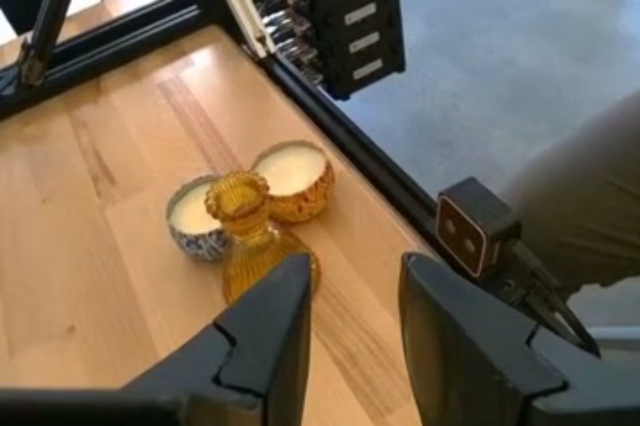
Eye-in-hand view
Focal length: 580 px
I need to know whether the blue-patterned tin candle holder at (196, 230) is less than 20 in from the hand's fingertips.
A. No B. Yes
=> B
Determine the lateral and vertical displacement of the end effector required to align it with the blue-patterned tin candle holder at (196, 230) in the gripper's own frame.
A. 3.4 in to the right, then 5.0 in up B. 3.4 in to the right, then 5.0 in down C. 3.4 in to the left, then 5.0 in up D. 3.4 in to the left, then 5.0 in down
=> D
